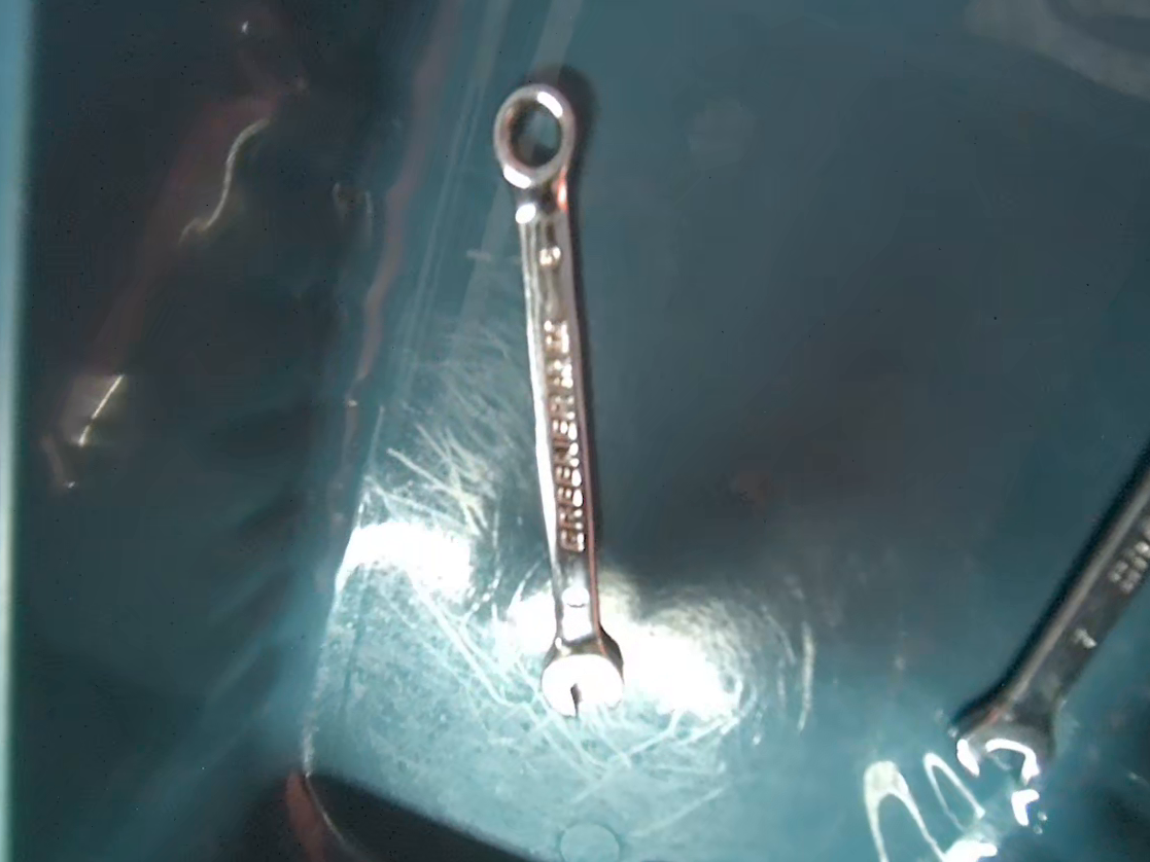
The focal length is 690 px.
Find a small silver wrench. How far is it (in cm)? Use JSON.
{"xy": [586, 666], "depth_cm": 13.1}
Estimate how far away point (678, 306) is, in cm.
10.9
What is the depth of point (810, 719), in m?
0.128
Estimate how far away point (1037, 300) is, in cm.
10.1
